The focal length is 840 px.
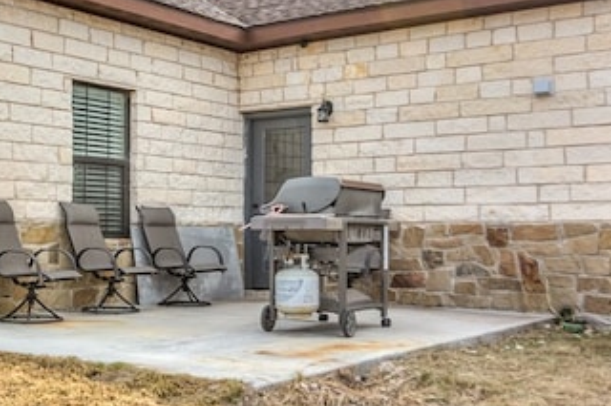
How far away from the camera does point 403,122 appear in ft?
26.8

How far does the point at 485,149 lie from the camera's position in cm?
774

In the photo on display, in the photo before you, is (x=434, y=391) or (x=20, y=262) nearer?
(x=434, y=391)

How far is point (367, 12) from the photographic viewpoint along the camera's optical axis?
8.09m

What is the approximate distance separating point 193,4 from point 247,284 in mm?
3088

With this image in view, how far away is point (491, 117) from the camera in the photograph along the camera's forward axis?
773cm

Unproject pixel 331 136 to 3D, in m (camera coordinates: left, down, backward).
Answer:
(-0.25, -0.67, -8.55)

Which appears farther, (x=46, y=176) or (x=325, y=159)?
(x=325, y=159)

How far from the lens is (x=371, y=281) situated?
8089 mm

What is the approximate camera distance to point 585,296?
7.28m

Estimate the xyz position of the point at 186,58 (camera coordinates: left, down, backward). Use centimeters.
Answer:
(123, -149, -854)

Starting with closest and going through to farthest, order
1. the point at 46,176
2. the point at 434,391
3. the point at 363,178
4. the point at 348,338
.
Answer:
the point at 434,391, the point at 348,338, the point at 46,176, the point at 363,178

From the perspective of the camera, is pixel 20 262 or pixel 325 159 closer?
pixel 20 262

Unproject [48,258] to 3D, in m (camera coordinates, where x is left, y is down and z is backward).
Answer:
(2.19, 0.47, -6.94)

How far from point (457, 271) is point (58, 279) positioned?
11.9 feet

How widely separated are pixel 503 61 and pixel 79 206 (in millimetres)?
3950

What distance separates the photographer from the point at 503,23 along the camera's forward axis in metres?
7.71

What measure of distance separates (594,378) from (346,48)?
14.6ft

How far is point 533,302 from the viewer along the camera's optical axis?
7.48 metres

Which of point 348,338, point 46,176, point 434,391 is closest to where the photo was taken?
point 434,391

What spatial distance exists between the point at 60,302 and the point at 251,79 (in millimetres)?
3402

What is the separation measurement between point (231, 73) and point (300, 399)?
19.1 feet

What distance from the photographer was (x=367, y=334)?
19.2 feet
